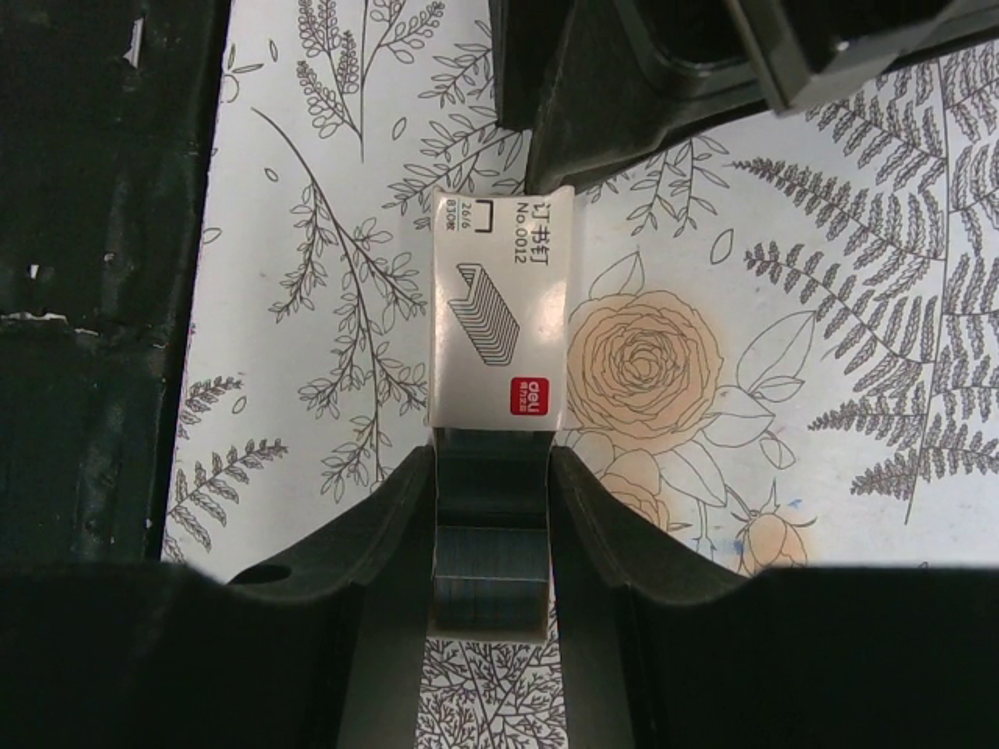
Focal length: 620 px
In which direction and by how much should the end effector translate sideways to align with the red logo?
Answer: right 0.8 cm
